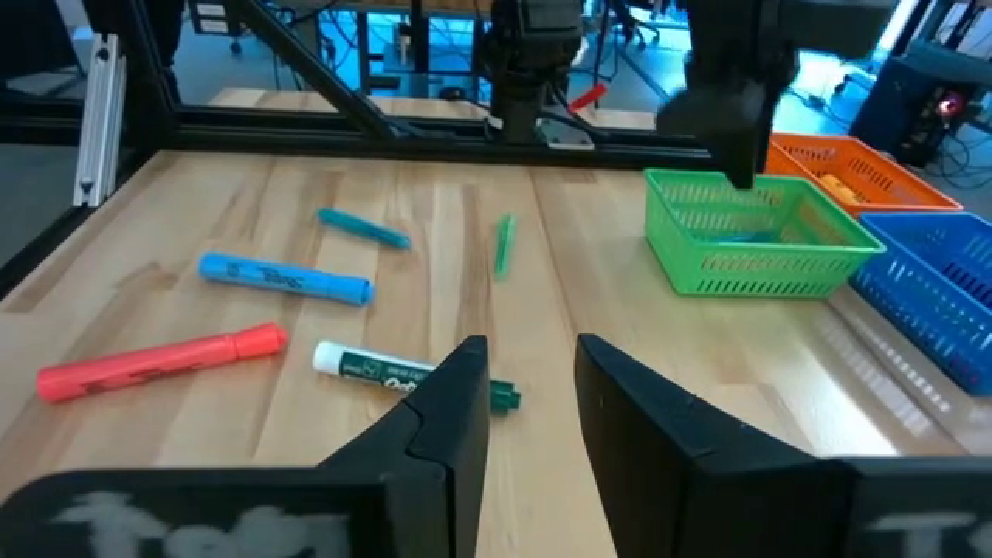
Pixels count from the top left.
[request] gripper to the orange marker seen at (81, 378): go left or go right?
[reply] Left
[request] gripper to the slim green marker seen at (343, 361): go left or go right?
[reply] Left
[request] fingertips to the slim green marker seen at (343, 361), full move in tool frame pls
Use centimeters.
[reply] 9.6 cm left; 9.1 cm down; 15.5 cm forward
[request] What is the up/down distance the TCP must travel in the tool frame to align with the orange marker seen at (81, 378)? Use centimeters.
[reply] 8.7 cm down
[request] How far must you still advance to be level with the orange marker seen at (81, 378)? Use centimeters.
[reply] 12.8 cm
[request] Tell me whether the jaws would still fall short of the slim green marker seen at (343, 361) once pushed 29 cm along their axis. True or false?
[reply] False
